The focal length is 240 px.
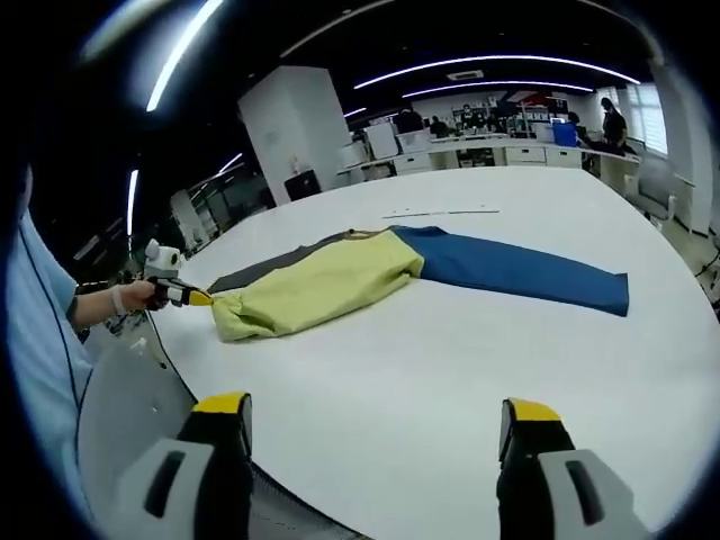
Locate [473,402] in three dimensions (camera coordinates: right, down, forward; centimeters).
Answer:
(8.6, 9.7, 17.2)

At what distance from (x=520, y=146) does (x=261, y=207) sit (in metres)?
4.59

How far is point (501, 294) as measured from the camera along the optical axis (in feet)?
0.84

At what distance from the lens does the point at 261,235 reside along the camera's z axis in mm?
916

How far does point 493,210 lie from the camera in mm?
463

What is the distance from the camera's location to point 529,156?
1584mm

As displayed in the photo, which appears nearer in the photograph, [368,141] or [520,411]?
[520,411]

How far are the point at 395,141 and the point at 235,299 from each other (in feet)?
7.96

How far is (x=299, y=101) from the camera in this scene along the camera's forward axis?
2.22m

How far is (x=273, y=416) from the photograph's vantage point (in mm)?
218

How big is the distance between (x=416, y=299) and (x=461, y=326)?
0.07 meters

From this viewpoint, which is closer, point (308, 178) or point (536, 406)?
point (536, 406)

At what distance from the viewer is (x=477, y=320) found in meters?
0.24

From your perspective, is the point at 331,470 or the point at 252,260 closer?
the point at 331,470

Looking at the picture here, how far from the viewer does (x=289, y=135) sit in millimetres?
2415

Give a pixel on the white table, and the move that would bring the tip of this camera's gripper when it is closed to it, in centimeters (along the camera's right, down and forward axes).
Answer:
(450, 339), offset (7.0, -0.2, 10.5)

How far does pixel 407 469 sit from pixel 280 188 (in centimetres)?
345.4

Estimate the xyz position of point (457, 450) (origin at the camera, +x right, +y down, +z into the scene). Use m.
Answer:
(0.067, 0.127, 0.145)
